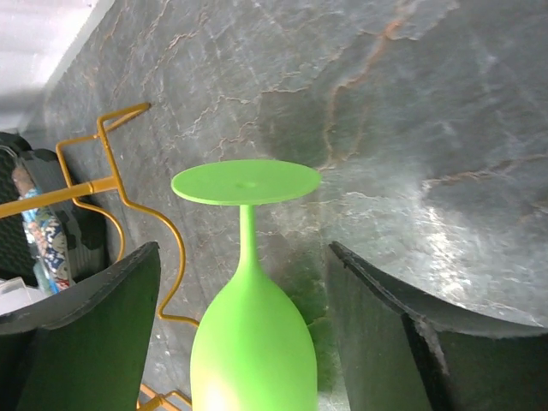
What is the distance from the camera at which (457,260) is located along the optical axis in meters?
0.17

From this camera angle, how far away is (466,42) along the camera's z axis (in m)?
0.14

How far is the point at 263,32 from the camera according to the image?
0.20 m

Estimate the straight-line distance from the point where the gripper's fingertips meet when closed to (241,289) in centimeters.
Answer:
5.9

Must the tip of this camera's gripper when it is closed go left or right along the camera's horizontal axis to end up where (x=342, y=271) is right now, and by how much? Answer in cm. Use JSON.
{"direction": "right", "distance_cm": 3.5}

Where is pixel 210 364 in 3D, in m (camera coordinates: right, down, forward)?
(-0.035, 0.086, 0.197)

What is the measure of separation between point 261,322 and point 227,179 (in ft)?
0.26

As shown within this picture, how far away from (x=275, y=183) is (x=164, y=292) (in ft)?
0.93

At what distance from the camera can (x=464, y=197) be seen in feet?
0.51

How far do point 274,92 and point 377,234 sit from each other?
0.313 ft

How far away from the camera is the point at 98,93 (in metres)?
0.38

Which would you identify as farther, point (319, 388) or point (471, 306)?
point (319, 388)

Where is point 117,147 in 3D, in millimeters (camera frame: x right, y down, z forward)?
(-168, -62, 385)

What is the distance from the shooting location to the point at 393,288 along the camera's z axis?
0.319 ft

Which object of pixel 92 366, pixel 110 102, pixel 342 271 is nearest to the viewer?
pixel 92 366

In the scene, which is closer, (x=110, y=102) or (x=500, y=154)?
(x=500, y=154)

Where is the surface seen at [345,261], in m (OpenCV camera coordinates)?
(0.023, 0.018, 0.121)

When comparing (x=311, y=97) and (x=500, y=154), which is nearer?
(x=500, y=154)

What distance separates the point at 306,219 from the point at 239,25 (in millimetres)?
120

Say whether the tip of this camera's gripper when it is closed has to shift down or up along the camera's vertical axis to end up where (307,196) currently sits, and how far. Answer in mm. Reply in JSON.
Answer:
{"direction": "up", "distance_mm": 22}

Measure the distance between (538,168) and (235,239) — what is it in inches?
7.55

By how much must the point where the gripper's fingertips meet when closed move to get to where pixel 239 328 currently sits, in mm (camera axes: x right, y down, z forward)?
(-5, 48, 45)

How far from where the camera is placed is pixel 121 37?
31.4 centimetres

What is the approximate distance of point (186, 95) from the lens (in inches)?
10.64

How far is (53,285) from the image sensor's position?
509 millimetres

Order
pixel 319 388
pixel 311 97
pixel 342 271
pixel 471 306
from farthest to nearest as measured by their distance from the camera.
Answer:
1. pixel 319 388
2. pixel 311 97
3. pixel 471 306
4. pixel 342 271

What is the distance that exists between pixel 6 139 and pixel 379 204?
0.60 meters
